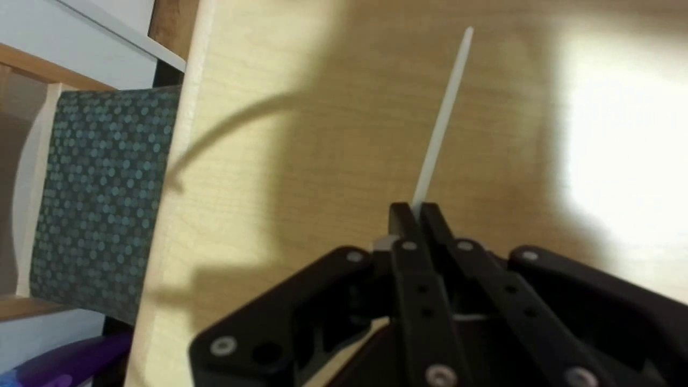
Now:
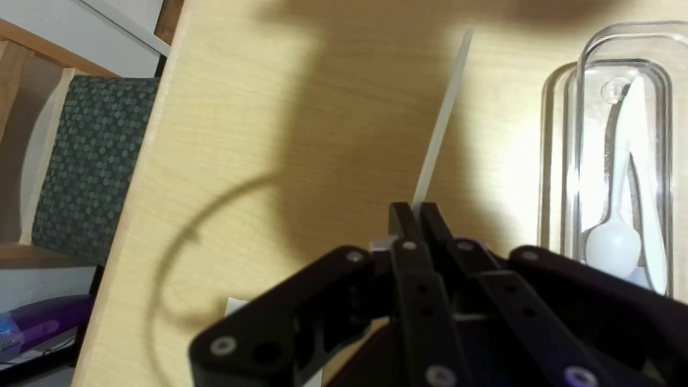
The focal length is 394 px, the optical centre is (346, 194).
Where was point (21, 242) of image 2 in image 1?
[18, 294]
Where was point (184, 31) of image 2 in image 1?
[208, 21]
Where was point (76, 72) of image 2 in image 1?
[63, 87]
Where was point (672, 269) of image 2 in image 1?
out of view
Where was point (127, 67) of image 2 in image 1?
[119, 78]
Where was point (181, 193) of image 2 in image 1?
[229, 266]
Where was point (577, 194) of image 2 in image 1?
out of view
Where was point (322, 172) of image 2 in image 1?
[454, 226]
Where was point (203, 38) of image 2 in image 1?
[240, 30]
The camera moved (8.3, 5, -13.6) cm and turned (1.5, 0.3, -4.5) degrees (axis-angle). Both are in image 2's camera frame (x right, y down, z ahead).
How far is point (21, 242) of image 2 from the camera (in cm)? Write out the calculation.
Same point in image 1: (18, 294)
Lens distortion: small
Corrected for the turn = (18, 294) rotated by (-1.5, -0.3, 4.5) degrees = (5, 279)
Parallax in y = 279 - 242 = 37 px
Pixels from centre = 279 - 194 = 85 px
Depth = (focal length · move down - pixels from centre · move ahead) / parallax = (394 · 5 - 85 · (-13.6)) / 37 = (1970 - (-1156)) / 37 = 3126 / 37 = 84.5 cm
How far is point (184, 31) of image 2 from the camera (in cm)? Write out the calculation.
Same point in image 1: (208, 21)
Lens distortion: small
Corrected for the turn = (208, 21) rotated by (-1.5, -0.3, 4.5) degrees = (221, 23)
Parallax in x = 221 - 184 = 37 px
Pixels from centre = 221 - 346 = -125 px
Depth = (focal length · move right - pixels from centre · move ahead) / parallax = (394 · 8.3 - (-125) · (-13.6)) / 37 = (3270.2 - 1700) / 37 = 1570.2 / 37 = 42.4 cm
